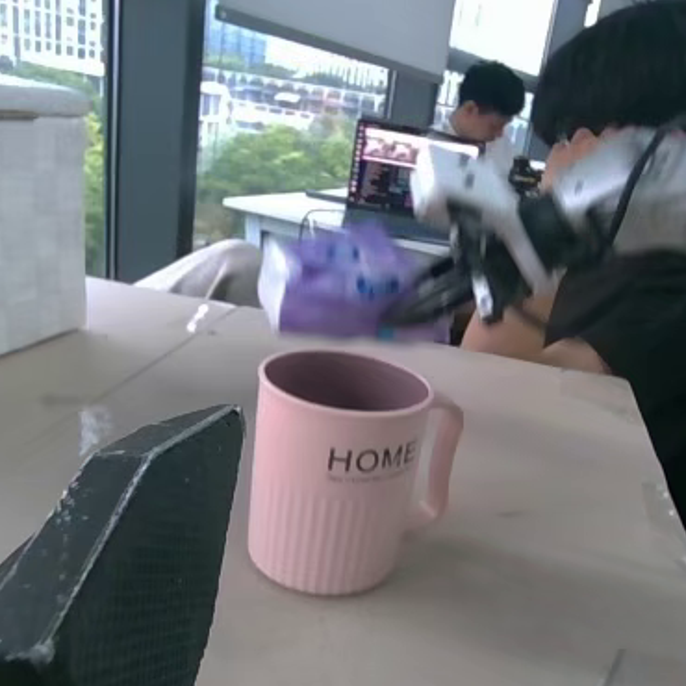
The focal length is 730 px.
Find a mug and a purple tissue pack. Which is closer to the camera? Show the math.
Mug: at (345, 419), depth ≈ 29.6 cm
Purple tissue pack: at (329, 284), depth ≈ 40.6 cm
Comparison: 29.6 < 40.6
Closer to the camera: mug
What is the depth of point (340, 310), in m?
0.410
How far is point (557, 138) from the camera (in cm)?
85.3
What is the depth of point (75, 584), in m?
0.059
